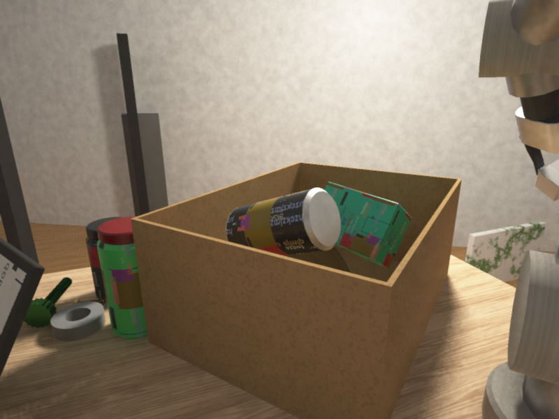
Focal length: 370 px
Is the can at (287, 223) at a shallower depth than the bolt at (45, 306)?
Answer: yep
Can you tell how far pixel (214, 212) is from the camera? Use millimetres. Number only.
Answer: 543
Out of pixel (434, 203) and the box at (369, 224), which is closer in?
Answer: box at (369, 224)
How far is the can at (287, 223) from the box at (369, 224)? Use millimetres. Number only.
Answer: 161
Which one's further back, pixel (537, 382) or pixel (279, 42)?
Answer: pixel (279, 42)
